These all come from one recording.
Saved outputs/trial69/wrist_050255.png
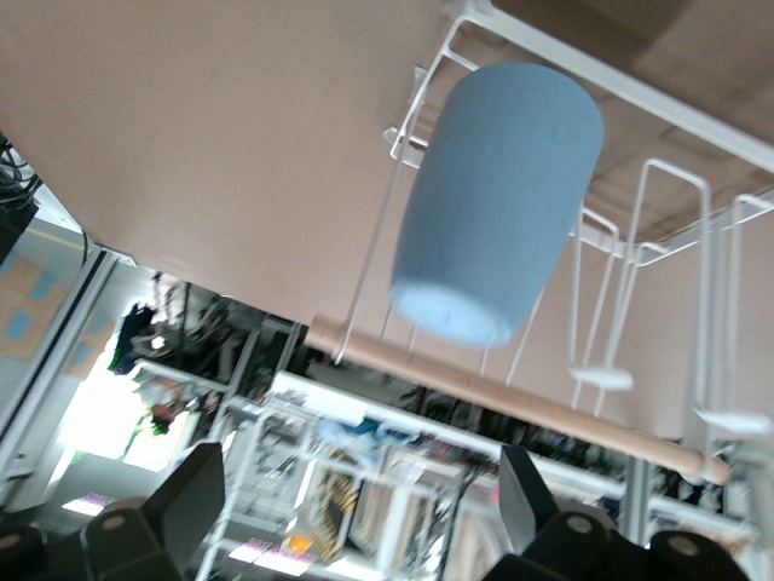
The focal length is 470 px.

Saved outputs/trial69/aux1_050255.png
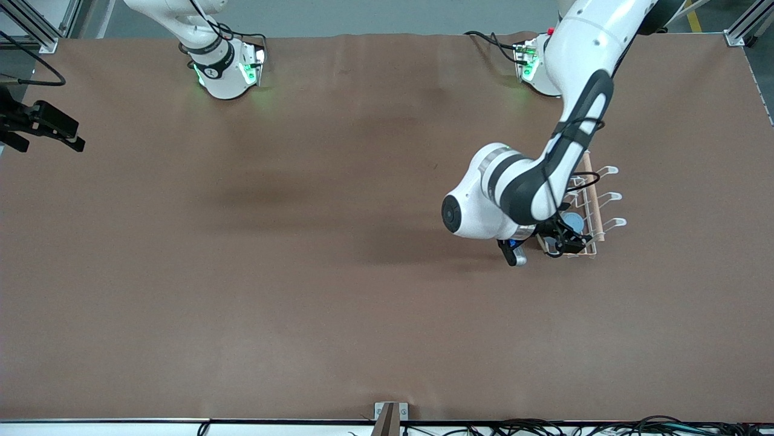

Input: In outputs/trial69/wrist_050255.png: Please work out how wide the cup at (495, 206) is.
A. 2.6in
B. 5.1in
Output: A
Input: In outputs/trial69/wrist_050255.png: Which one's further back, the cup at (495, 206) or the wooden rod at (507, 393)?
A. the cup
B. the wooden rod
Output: B
